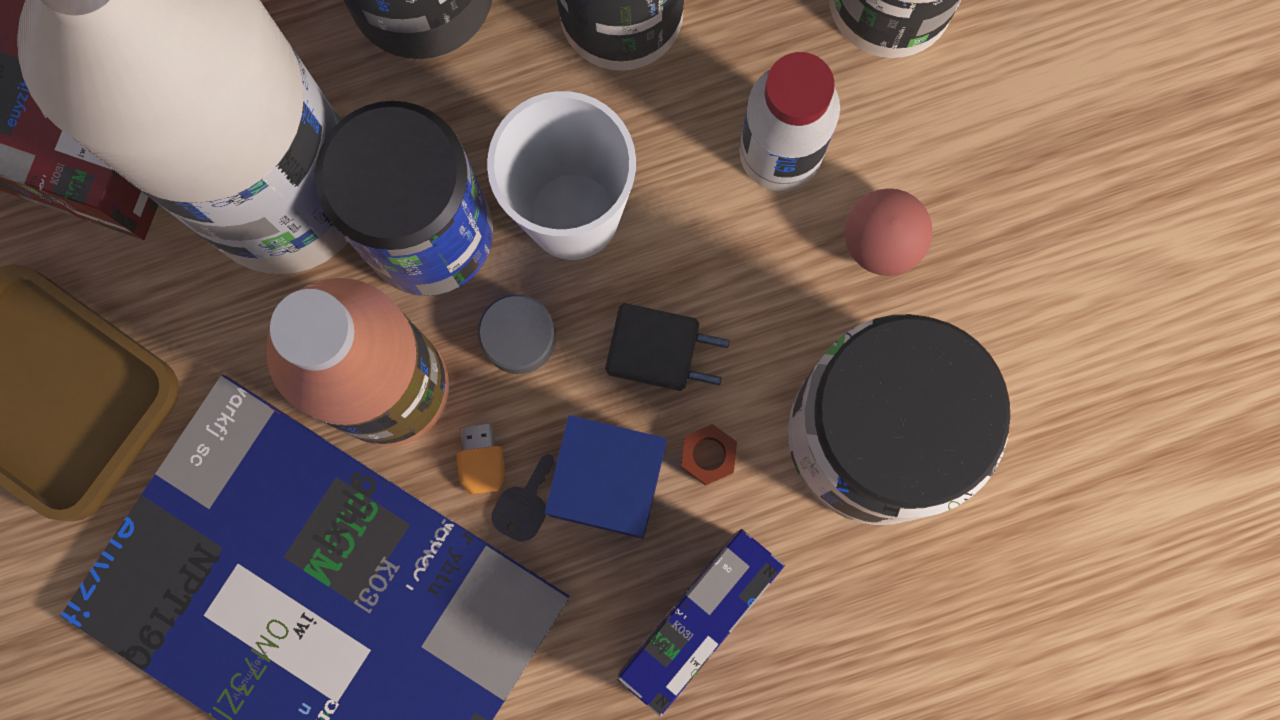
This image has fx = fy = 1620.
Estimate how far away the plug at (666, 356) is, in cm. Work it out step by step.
Real size ≈ 3.6 cm
Opposite edges: (660, 386), (676, 314)
Size in pixels = sqrt((676 - 660)^2 + (386 - 314)^2) = 74 px
Depth = focal length * real size / size in pixels = 1620 * 3.6 / 74 = 78.8 cm
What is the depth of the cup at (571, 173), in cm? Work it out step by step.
Real size ≈ 6.9 cm
Opposite edges: (510, 112), (618, 220)
Size in pixels = sqrt((618 - 510)^2 + (220 - 112)^2) = 153 px
Depth = focal length * real size / size in pixels = 1620 * 6.9 / 153 = 73.1 cm
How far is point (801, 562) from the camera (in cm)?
79.3
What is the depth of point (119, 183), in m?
0.763
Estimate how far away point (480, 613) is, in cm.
78.0
